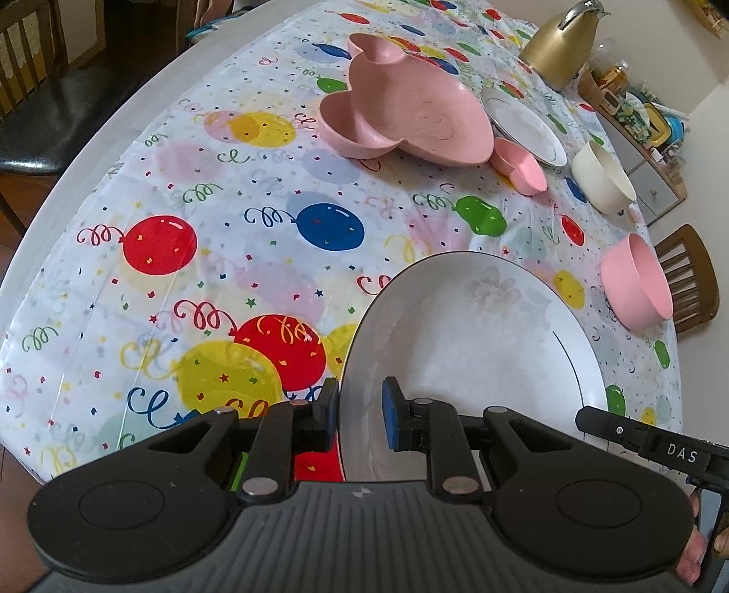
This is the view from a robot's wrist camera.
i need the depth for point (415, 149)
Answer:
24.7cm
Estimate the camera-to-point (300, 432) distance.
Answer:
9.3cm
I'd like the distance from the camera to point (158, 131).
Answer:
20.9cm
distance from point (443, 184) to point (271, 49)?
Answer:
25.3cm
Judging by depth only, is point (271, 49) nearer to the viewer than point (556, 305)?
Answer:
No
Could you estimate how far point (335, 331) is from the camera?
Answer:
19.6cm
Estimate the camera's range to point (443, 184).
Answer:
28.2cm
